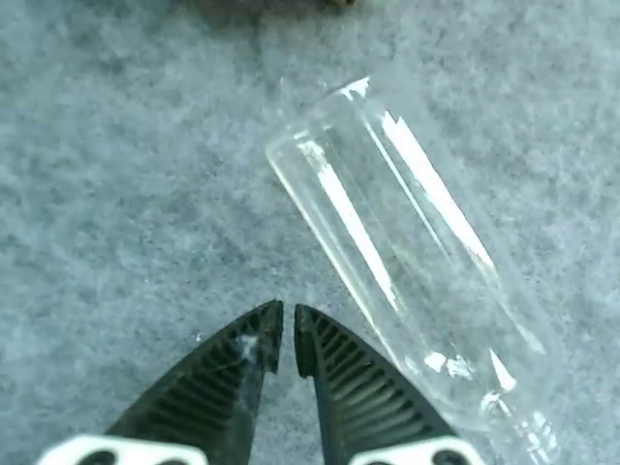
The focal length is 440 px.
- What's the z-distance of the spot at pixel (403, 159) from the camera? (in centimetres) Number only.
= 14
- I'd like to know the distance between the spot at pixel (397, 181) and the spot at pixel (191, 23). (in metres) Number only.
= 0.08
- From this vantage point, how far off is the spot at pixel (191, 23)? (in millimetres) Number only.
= 127
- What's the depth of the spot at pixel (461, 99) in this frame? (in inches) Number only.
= 6
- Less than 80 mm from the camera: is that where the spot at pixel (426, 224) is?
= no
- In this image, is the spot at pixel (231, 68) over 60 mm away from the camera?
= yes
